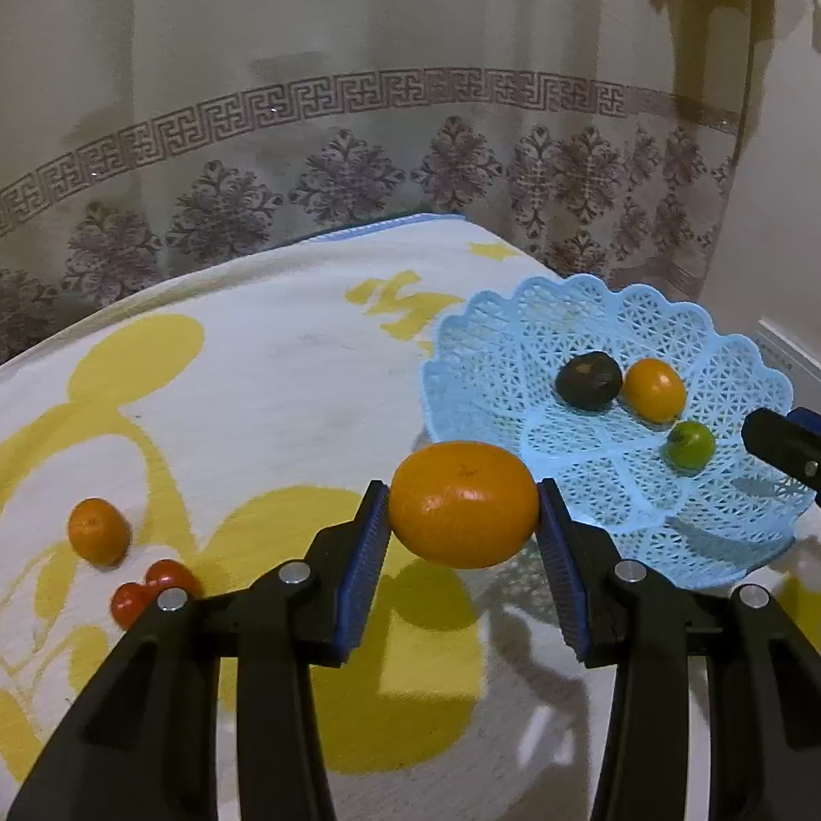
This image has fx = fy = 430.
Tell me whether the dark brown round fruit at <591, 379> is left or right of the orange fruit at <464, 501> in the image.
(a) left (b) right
b
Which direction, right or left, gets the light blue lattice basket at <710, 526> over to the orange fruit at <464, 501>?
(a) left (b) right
a
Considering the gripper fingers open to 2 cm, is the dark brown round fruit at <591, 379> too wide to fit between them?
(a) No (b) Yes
b
